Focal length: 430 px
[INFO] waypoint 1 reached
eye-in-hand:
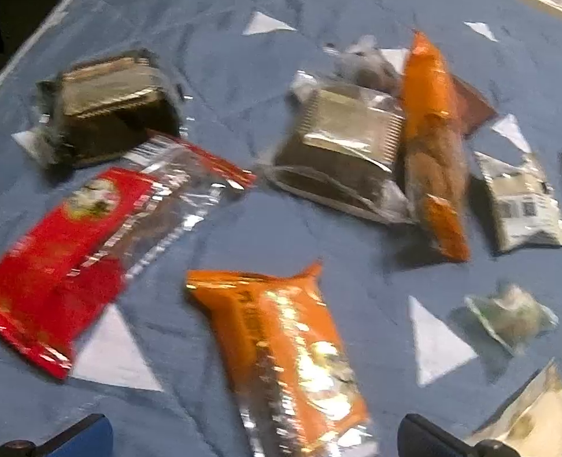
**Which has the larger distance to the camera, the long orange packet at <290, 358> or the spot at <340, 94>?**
spot at <340, 94>

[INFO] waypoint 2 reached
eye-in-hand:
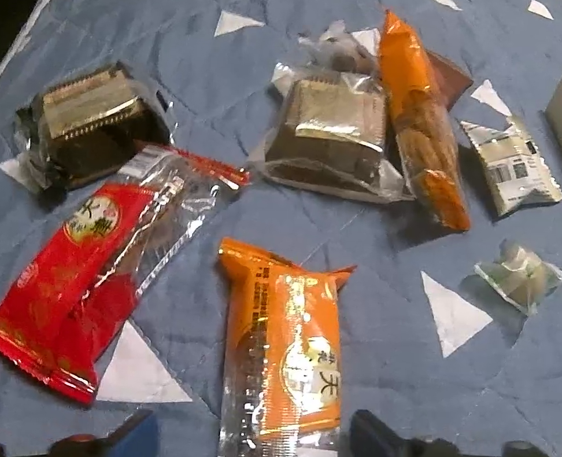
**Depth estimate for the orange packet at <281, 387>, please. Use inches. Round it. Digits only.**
6

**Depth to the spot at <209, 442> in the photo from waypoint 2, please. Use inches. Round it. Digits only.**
6

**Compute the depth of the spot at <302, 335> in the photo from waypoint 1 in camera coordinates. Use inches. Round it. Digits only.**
6

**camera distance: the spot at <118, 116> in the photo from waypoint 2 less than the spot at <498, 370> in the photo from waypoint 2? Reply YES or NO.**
NO

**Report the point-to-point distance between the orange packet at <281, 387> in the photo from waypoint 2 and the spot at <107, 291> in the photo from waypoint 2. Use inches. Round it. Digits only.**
3

